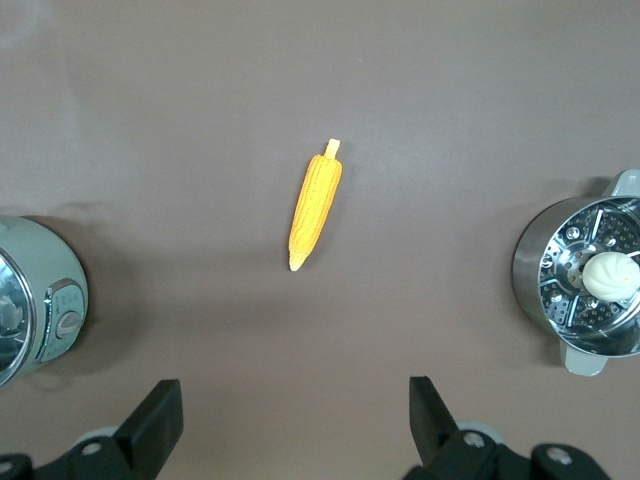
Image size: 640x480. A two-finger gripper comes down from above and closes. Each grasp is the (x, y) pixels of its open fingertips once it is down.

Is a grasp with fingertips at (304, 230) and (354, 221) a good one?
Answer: No

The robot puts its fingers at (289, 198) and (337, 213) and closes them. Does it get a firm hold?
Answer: Yes

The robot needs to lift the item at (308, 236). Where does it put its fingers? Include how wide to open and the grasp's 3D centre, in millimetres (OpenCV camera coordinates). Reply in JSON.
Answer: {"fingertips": [[292, 199], [334, 212]], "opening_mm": 69, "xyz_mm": [-14, -56, 611]}

